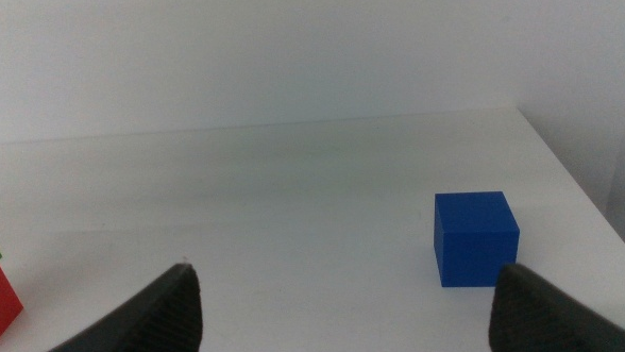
(1) I want to know how far the spot at (578, 104) is from the camera. In centimeters, please.
Solution: 62.0
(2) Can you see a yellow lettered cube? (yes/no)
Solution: No.
(3) Checking: how far is the spot at (198, 26) from my camera right now? In centimeters, please.
Solution: 58.9
(4) Please report the distance between the lens and the blue cube. In centimeters, please.
Solution: 32.6
